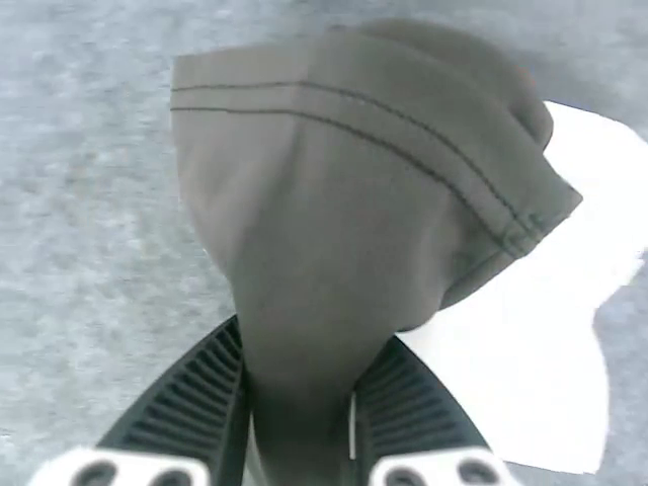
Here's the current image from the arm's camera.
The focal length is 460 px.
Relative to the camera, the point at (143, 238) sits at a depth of 27.2 cm.
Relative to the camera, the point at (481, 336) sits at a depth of 19.9 cm.
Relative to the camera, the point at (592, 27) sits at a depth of 27.3 cm.
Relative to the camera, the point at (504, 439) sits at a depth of 20.6 cm.
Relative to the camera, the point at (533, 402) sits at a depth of 20.9 cm.
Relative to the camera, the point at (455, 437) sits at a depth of 8.4 cm.
